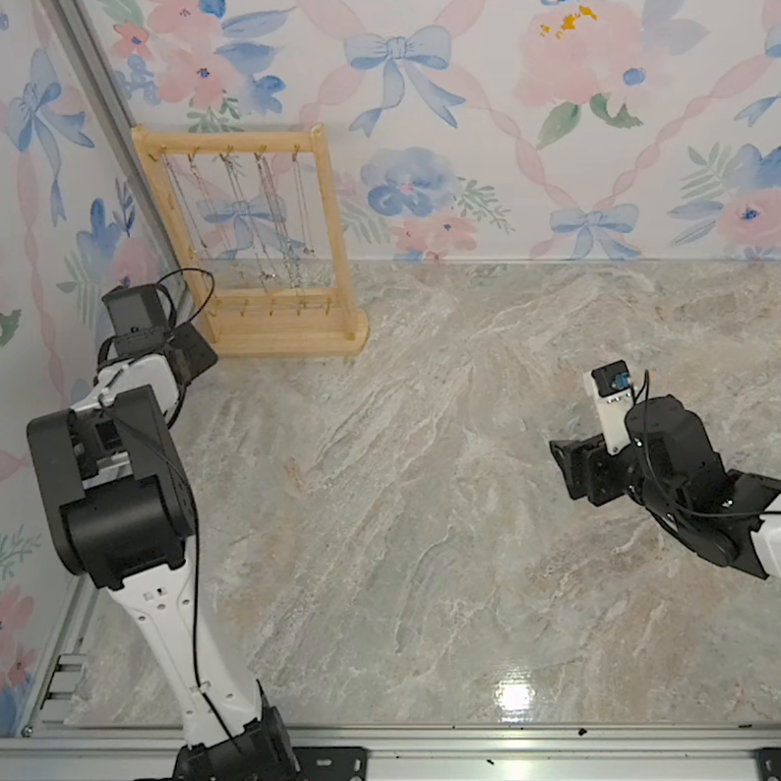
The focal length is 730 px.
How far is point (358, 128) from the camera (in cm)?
107.2
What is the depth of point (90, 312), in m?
1.002
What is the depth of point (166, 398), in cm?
75.3
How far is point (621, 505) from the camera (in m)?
0.965
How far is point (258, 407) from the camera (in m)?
1.058
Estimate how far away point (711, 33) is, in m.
0.963
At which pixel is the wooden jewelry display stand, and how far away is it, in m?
(315, 323), 1.128 m
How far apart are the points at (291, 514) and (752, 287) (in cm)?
79.9
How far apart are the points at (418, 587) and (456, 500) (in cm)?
12.5
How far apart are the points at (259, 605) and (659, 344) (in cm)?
67.1
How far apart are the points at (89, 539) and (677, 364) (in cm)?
81.6
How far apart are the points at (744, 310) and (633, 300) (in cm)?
17.5
